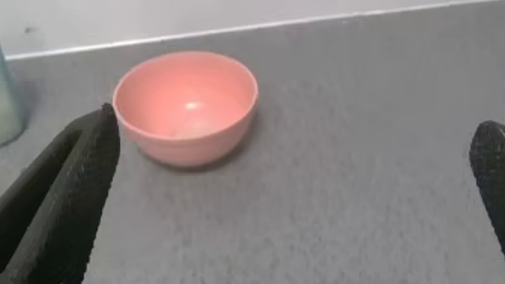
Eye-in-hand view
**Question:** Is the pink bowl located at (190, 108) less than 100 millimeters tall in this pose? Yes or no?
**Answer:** Yes.

